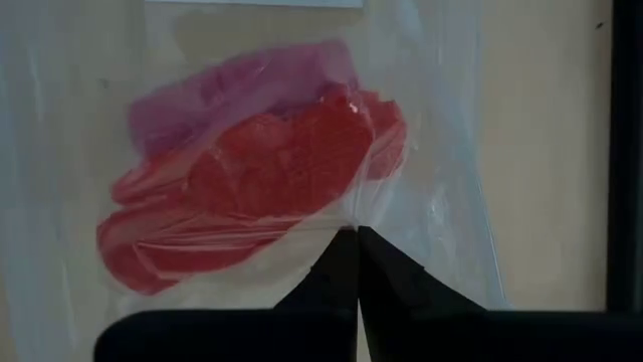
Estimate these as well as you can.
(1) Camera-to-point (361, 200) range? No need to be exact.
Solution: About 209 millimetres from the camera.
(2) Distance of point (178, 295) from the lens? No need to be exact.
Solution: That's 195 millimetres.
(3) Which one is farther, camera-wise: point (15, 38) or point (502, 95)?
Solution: The farther one is point (502, 95).
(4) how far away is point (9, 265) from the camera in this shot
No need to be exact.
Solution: It's 177 millimetres away.
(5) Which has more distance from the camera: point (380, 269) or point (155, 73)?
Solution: Point (155, 73) lies farther out.
